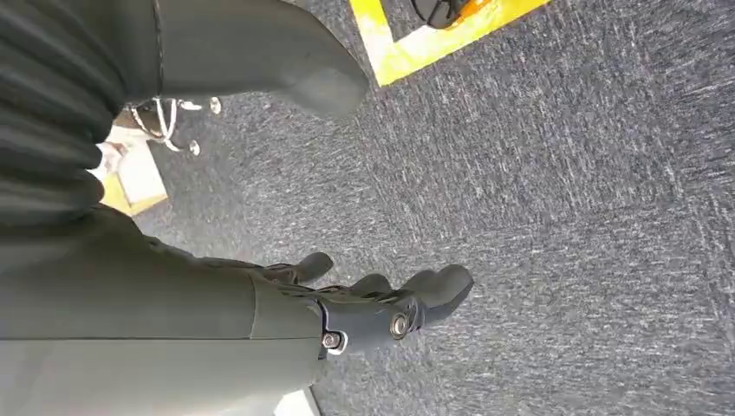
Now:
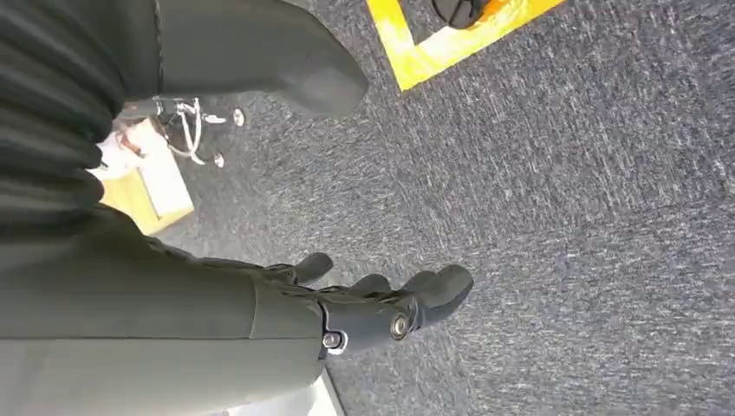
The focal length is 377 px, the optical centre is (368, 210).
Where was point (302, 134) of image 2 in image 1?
[279, 125]
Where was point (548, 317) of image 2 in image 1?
[512, 310]
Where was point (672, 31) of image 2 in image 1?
[632, 44]
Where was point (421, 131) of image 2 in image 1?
[397, 127]
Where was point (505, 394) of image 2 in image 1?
[471, 383]
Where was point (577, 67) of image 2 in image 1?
[546, 72]
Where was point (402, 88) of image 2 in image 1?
[380, 84]
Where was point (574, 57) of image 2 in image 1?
[543, 63]
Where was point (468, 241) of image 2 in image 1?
[440, 236]
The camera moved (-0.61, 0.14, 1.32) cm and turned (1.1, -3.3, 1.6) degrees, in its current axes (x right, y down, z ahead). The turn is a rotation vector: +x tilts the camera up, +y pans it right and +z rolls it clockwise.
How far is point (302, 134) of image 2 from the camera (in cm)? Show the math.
Same point in image 1: (279, 125)
Lens distortion: small
Corrected for the turn = (279, 125) rotated by (-1.1, 3.3, -1.6) degrees = (300, 136)
Disparity in x = 300 - 302 = -2 px, too small to triangulate
Depth by eye: about 92.5 cm
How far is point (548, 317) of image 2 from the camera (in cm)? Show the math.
Same point in image 1: (512, 310)
Lens distortion: small
Corrected for the turn = (512, 310) rotated by (-1.1, 3.3, -1.6) degrees = (541, 316)
Disparity in x = 541 - 548 = -7 px, too small to triangulate
Depth by eye: about 66.7 cm
